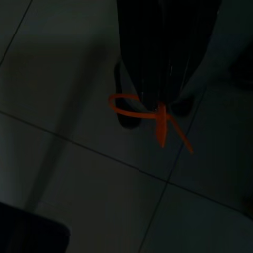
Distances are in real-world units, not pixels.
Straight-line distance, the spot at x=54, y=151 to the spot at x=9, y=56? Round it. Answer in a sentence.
They're about 35 cm apart.
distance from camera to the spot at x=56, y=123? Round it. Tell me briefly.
Looks like 68 cm.
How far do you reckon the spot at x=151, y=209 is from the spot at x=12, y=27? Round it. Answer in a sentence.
I get 73 cm.
